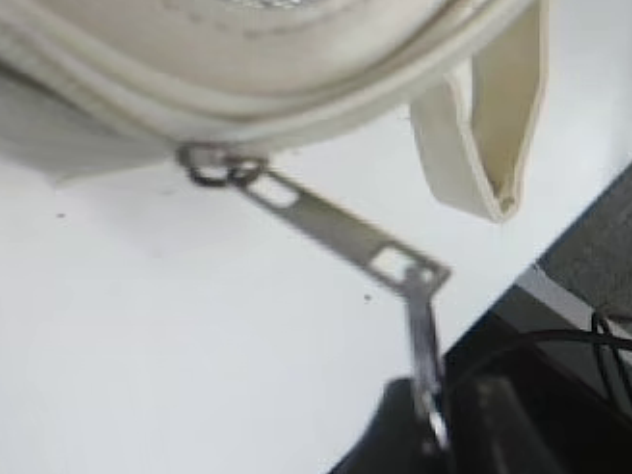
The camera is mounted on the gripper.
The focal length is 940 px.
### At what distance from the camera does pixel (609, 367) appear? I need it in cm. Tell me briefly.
Along the camera's viewing axis, pixel (609, 367) is 77.0 cm out.

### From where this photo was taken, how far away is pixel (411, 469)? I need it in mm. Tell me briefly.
Looking through the camera, pixel (411, 469) is about 94 mm away.

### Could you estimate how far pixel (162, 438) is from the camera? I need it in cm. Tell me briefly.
Pixel (162, 438) appears at a camera distance of 27.8 cm.

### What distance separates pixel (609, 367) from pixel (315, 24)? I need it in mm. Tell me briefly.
The estimated distance from pixel (315, 24) to pixel (609, 367) is 693 mm.

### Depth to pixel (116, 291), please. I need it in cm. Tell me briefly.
The camera is separated from pixel (116, 291) by 27.1 cm.

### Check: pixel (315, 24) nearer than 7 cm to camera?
No

